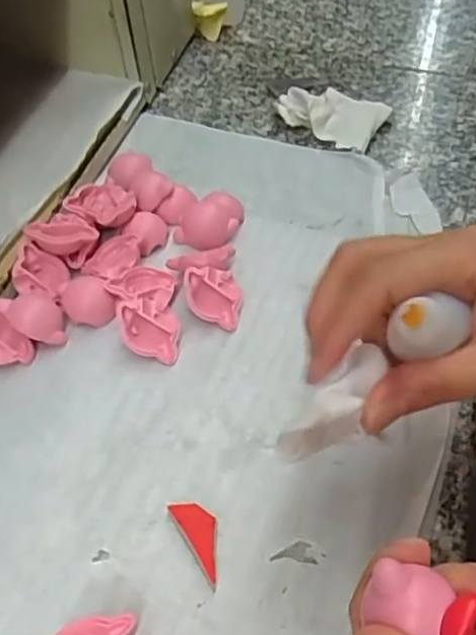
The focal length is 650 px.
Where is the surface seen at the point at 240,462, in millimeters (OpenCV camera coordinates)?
(2, 67, 296)

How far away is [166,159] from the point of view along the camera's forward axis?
43.7 cm

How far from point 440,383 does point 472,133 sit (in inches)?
12.10

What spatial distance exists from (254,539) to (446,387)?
0.12m

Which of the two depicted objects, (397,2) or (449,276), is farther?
(397,2)

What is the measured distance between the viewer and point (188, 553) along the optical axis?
27.1cm

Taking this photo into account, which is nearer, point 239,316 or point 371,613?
point 371,613

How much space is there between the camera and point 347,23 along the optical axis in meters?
0.56

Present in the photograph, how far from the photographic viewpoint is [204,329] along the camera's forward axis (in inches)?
13.61

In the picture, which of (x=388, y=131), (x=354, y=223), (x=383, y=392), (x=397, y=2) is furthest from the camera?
(x=397, y=2)

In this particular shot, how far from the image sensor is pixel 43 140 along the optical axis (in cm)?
40.7

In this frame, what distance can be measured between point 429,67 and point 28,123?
1.027ft

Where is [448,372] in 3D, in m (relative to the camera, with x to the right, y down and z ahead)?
(0.069, 0.018, 0.206)

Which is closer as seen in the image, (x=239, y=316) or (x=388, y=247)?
(x=388, y=247)

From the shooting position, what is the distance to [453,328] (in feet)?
0.68

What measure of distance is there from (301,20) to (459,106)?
174 millimetres

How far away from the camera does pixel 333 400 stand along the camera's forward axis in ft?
0.67

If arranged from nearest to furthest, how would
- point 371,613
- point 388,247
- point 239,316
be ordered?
point 371,613 → point 388,247 → point 239,316

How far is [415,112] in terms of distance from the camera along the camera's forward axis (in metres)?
0.47

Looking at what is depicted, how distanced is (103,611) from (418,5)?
1.849 feet

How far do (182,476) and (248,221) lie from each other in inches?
6.73

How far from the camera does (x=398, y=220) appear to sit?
15.60 inches

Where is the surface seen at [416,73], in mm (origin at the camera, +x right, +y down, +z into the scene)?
(142, -191, 505)
